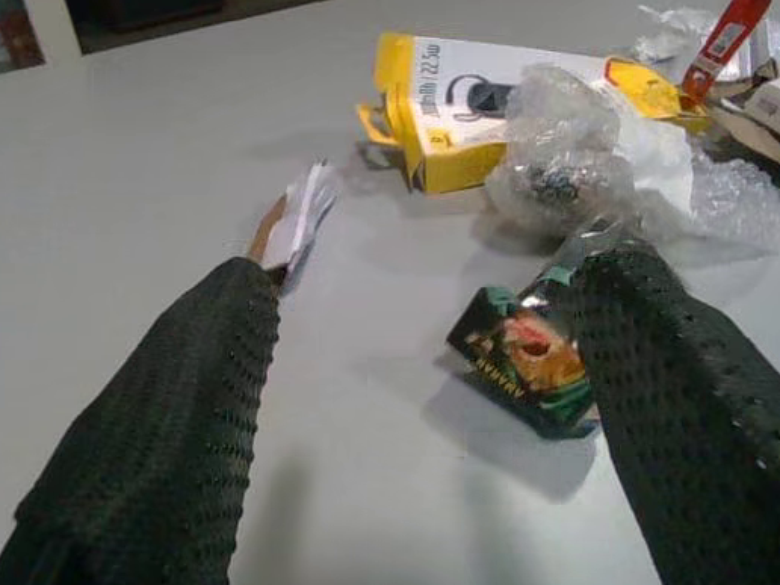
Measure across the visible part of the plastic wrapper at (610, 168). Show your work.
True size ≈ 13.8 cm
Endpoints: (506, 139), (778, 216)
Apparent size = √((778 − 506)² + (216 − 139)²) = 283 px
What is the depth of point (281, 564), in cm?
18.7
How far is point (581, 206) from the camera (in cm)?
27.2
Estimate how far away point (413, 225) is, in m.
0.340
